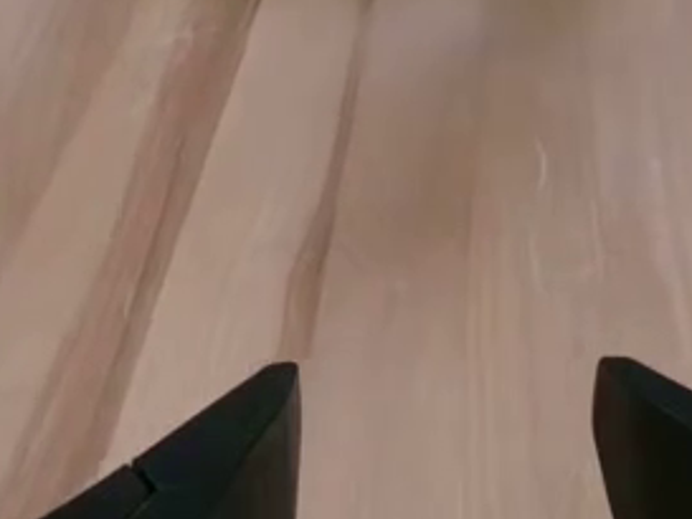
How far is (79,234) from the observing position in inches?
10.18

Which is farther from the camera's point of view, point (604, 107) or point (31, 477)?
point (604, 107)

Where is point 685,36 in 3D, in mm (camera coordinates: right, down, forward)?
(154, -101, 365)

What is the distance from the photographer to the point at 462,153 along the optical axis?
0.301 meters

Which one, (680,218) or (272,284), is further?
(680,218)

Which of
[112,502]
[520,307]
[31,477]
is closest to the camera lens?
[112,502]

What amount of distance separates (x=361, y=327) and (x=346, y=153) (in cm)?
7.4

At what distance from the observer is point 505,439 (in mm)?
232

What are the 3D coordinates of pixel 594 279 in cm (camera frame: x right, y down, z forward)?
(8.3, 0.7, 27.2)

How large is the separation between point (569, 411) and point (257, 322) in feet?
0.314

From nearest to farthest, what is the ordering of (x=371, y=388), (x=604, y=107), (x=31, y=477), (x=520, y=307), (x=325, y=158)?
1. (x=31, y=477)
2. (x=371, y=388)
3. (x=520, y=307)
4. (x=325, y=158)
5. (x=604, y=107)

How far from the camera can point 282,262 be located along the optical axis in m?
0.261

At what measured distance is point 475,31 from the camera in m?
0.348

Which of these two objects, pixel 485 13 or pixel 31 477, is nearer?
pixel 31 477

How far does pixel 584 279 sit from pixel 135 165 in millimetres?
155

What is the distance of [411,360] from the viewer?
24.4 centimetres

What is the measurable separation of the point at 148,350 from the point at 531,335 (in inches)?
4.56

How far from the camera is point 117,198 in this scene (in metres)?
0.269

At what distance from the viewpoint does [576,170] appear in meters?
0.302

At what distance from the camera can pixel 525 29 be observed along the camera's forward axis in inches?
13.93

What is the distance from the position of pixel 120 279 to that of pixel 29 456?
0.195 ft

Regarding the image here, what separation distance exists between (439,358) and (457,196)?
0.068m

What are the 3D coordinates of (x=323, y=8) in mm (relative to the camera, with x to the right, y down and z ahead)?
(-9, -106, 345)
